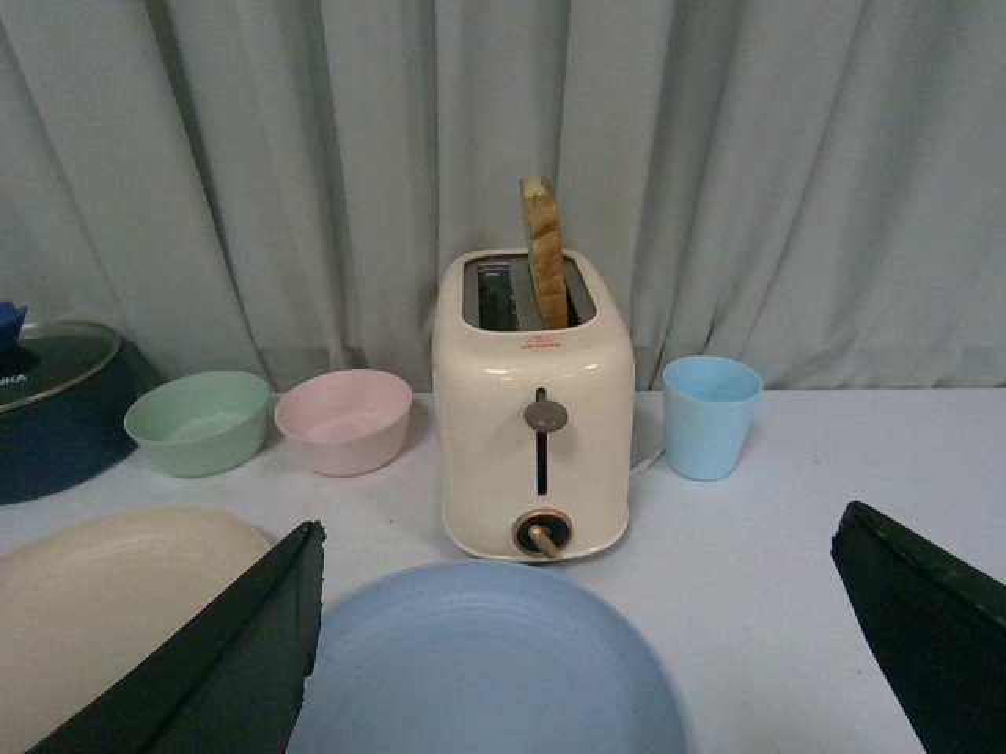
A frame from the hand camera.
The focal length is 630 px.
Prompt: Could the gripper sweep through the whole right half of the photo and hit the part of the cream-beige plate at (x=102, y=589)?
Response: No

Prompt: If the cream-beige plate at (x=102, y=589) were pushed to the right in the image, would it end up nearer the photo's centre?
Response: Yes

